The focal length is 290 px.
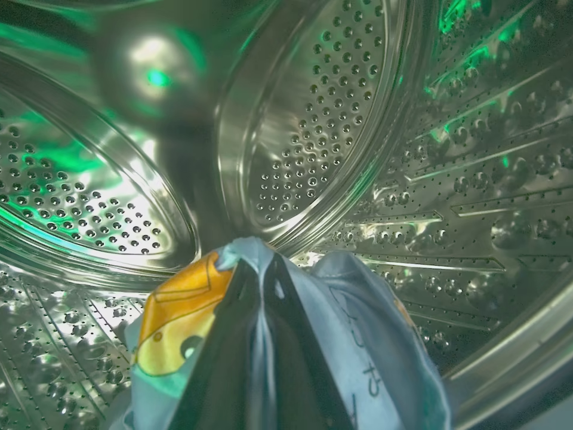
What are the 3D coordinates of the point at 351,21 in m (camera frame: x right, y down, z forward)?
(0.063, -0.188, 0.280)

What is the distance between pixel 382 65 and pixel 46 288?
1.443ft

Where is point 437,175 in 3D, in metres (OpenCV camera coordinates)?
(0.141, -0.037, 0.279)

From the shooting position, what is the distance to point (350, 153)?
0.358 meters

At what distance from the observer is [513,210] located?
0.705 feet

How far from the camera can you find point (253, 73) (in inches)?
11.01

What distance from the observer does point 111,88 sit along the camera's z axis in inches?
10.11

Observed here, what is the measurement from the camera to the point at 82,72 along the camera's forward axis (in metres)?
0.243

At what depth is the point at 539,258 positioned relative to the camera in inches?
7.63

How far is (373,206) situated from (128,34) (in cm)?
29.7

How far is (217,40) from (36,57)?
6.13 inches

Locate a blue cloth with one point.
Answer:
(364,335)

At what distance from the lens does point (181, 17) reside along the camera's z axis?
229mm

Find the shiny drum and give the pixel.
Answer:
[36,168]

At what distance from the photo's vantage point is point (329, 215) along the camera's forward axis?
15.12 inches

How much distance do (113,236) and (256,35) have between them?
0.952 ft

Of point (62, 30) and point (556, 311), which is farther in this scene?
point (62, 30)

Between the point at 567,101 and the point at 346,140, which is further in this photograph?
the point at 346,140

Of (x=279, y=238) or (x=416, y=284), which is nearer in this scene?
(x=416, y=284)
